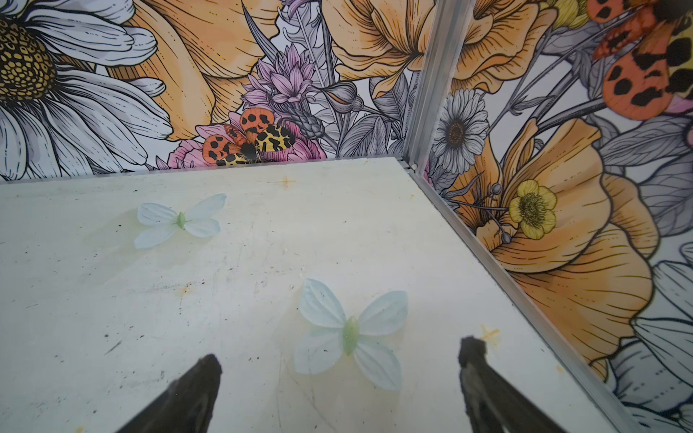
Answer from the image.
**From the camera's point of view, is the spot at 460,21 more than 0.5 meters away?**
No

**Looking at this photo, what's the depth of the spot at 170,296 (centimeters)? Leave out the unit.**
22.5

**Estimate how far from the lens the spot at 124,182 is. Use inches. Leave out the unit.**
13.4

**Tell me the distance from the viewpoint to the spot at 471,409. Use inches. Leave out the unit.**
3.3

